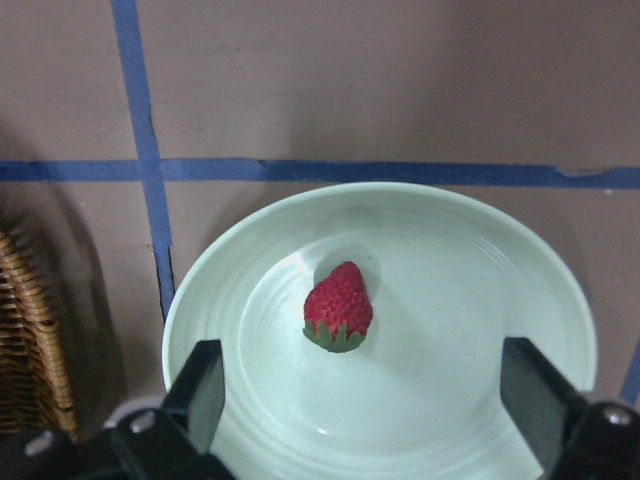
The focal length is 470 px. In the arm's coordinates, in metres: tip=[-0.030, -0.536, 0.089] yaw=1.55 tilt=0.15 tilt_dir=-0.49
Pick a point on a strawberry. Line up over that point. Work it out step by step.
Strawberry: at (338, 312)
Going straight down, the gripper lands at: (363, 300)
Offset right in the image ≈ -0.010 m
Offset up in the image ≈ -0.003 m
Image right, in the arm's axes = (cos(yaw), sin(yaw)) = (cos(1.55), sin(1.55)) = (0.021, 1.000)
Image up, in the arm's axes = (-sin(yaw), cos(yaw)) = (-1.000, 0.021)
Move = offset right * image right + offset up * image up = -0.010 * (0.021, 1.000) + (-0.003) * (-1.000, 0.021) = (0.003, -0.010) m
Target = tip + move = (-0.030, -0.536) + (0.003, -0.010) = (-0.027, -0.546) m
Distance to move = sqrt(0.003^2 + (-0.010)^2) = 0.010 m
Lined up already (within 0.02 m)? 0.010 < 0.02, so yes
